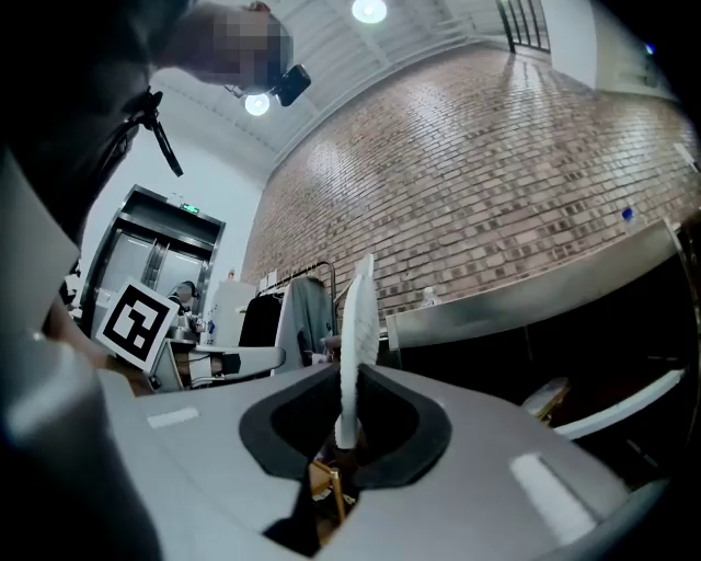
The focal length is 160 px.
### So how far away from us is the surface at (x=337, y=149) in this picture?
186.0 cm

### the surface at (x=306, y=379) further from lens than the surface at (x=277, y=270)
No

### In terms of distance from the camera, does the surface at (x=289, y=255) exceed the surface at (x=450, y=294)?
Yes

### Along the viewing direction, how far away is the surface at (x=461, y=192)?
77.6 cm

